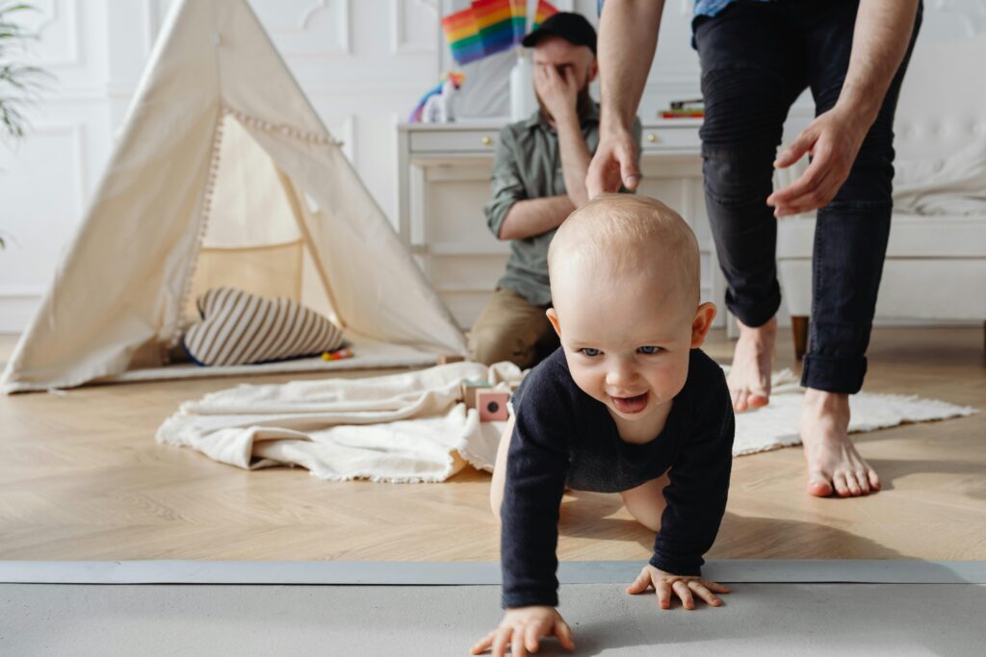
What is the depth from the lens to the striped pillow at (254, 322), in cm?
229.3
